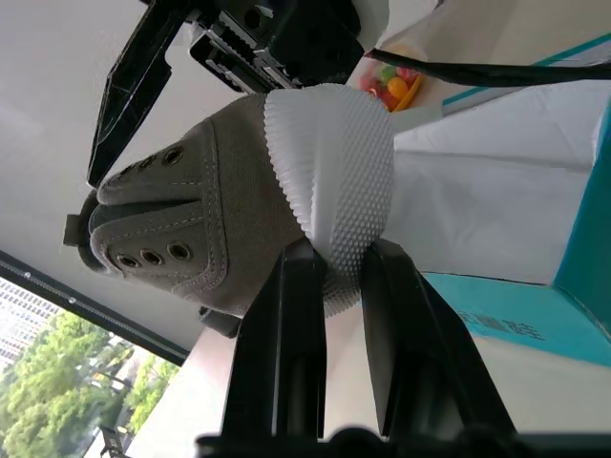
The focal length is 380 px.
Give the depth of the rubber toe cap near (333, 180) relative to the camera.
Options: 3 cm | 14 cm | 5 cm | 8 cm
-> 8 cm
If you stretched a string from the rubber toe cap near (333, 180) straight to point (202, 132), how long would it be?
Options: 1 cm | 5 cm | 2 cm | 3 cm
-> 5 cm
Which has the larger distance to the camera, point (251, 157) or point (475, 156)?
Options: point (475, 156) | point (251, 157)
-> point (475, 156)
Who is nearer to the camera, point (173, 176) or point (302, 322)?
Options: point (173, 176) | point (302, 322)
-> point (302, 322)
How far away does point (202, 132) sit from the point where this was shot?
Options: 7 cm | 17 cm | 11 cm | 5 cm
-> 11 cm
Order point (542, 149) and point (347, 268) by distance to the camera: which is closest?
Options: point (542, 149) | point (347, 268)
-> point (347, 268)
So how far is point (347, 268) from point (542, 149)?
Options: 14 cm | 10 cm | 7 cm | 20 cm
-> 20 cm
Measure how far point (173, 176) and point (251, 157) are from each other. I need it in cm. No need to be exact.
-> 3 cm
